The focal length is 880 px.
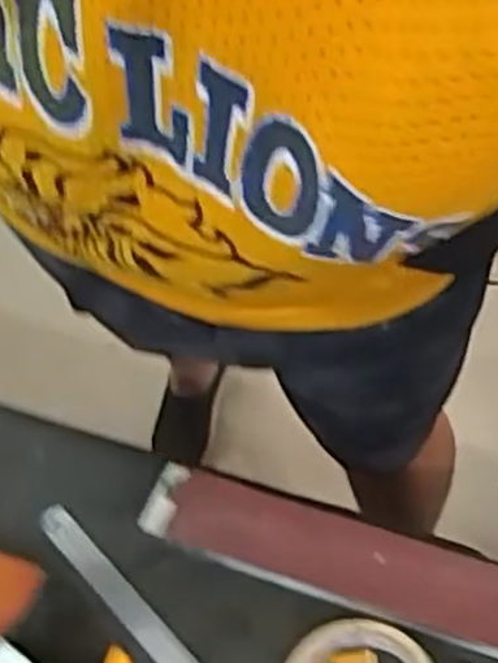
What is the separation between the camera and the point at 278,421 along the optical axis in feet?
5.056

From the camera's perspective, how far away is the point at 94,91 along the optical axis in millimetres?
339

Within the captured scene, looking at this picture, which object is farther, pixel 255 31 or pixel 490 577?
pixel 490 577

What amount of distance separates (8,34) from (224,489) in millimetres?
346

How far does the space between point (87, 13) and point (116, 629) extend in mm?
425

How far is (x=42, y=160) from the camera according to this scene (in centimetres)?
41.0

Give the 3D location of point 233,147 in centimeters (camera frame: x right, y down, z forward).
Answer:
(-0.4, -6.5, 33.6)

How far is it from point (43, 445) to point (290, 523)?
19.7 centimetres

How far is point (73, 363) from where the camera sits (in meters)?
1.686

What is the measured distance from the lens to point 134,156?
38.1cm

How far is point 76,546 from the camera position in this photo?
2.076 feet

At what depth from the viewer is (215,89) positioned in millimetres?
313

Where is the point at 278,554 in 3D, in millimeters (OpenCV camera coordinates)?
(21, 156, 601)

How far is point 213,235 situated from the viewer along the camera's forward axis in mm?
402

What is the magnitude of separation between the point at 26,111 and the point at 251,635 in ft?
1.162

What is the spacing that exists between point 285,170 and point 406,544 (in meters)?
0.349

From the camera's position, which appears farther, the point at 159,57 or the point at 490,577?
the point at 490,577

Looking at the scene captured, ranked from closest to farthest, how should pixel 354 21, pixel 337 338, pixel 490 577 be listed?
pixel 354 21
pixel 490 577
pixel 337 338

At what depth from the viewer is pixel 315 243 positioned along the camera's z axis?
359 mm

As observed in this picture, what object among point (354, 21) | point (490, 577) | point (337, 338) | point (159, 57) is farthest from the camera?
point (337, 338)

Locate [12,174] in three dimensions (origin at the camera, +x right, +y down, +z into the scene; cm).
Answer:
(-10.9, -7.1, 45.3)

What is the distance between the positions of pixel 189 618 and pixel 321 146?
1.279 feet

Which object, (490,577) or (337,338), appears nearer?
(490,577)
